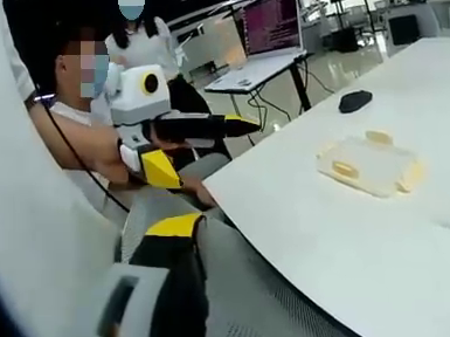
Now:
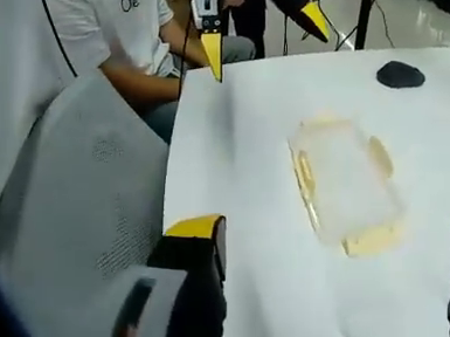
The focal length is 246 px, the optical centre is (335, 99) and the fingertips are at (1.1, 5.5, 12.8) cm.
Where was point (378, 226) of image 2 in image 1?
[408, 165]
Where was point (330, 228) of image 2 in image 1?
[383, 187]
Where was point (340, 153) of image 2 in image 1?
[354, 154]
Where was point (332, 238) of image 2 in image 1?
[388, 190]
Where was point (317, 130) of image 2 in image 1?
[330, 152]
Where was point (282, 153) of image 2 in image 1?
[318, 178]
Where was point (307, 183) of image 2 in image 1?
[351, 174]
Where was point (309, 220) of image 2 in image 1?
[366, 193]
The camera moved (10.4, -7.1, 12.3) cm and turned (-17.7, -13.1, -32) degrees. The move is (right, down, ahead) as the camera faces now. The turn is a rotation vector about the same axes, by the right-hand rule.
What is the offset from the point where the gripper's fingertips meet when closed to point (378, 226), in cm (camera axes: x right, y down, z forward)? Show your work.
In image 1: (408, 165)
Lens distortion: too large to triangulate
Depth ≈ 24.7 cm
Right of the camera ≈ 4.7 cm
Down from the camera ≈ 14.2 cm
Offset = (right, down, depth) - fingertips = (4.7, 14.2, 24.7) - (1.1, 5.5, 12.8) = (3.6, 8.7, 11.9) cm
Is that point where the fingertips would close? no
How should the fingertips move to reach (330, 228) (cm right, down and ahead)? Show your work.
In image 1: (383, 187)
Lens distortion: too large to triangulate
Depth ≈ 24.2 cm
Right of the camera ≈ -0.6 cm
Down from the camera ≈ 14.1 cm
Offset = (right, down, depth) - fingertips = (-0.6, 14.1, 24.2) - (1.1, 5.5, 12.8) = (-1.7, 8.6, 11.4) cm
Is that point where the fingertips would close? no
